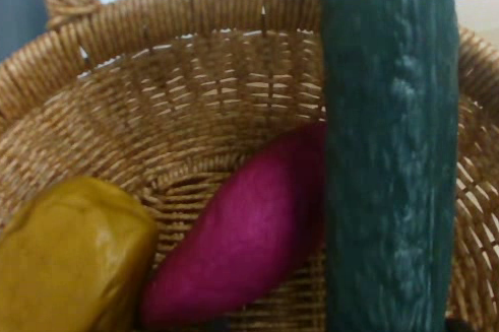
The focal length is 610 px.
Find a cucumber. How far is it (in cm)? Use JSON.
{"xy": [392, 202], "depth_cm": 16.7}
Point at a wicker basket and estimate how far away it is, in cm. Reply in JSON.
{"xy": [211, 80], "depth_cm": 25.1}
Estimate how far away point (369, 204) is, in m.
0.169
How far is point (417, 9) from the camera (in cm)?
16.5
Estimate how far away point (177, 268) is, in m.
0.237
